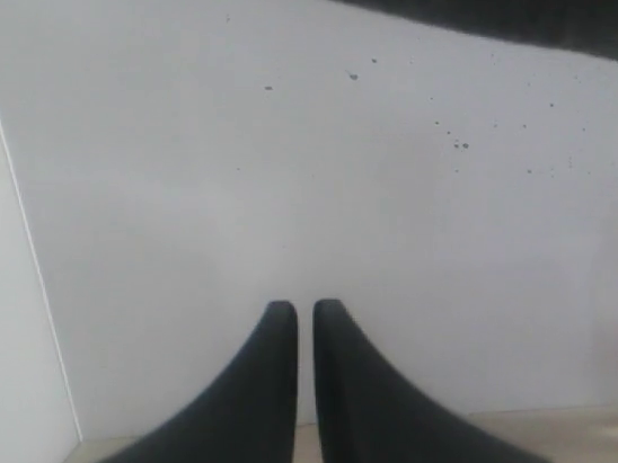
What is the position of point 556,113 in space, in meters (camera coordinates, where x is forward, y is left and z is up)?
(0.575, -0.255, 0.123)

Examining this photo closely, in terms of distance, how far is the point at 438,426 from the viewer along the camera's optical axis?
0.07 metres

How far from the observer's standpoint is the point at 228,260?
646 mm

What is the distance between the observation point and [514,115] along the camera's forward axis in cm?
57.9

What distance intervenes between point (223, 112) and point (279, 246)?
0.533 ft

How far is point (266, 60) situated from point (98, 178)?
0.23m

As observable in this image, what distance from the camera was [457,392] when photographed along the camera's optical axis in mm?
672

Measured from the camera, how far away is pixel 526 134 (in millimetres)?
583

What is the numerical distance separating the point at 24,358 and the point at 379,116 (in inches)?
18.76

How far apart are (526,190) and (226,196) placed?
327mm

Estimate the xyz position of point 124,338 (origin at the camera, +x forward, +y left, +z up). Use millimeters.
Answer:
(684, 225, -130)

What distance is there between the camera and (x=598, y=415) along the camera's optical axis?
65.2 centimetres

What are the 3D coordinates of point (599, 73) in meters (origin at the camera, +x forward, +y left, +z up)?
(0.563, -0.293, 0.160)

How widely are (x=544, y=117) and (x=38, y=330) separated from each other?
61.1 centimetres

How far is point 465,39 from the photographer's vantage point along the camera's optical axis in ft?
1.85

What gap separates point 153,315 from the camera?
0.67 metres

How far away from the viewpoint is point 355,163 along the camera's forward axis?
60.4 centimetres

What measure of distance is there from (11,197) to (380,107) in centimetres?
42.3
